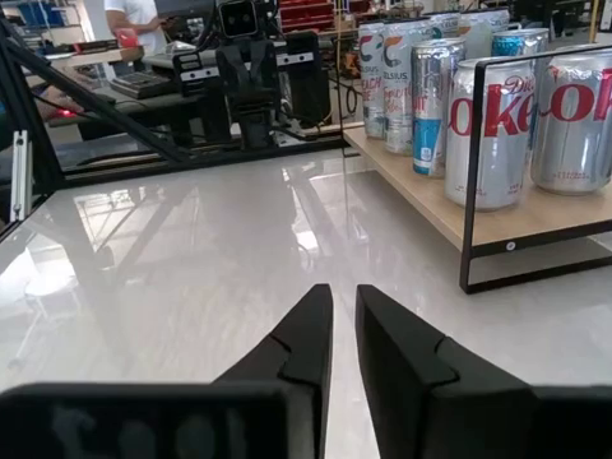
How far away from the viewer does the spot at pixel (453, 236) sit in mm?
About 345 millimetres

Find which of the spot at pixel (284, 133) and the spot at pixel (413, 27) lies farther from the camera.
The spot at pixel (284, 133)

How distant is the spot at pixel (453, 236) from the spot at pixel (193, 156) in mm?
About 513 millimetres

